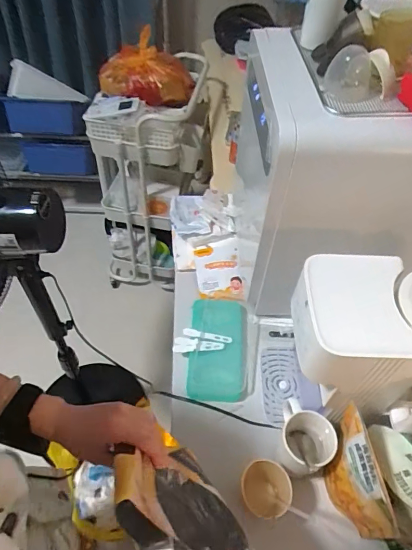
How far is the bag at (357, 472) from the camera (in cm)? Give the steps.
Edge pixels: (346, 406), (392, 540)
Actual size: about 20.3 cm
Size in the image = sqrt((392 - 346)^2 + (540 - 406)^2) = 142 px
Focal length: about 400 px
Distance = focal length * actual size / size in the image = 400 * 20.3 / 142 = 57.2 cm
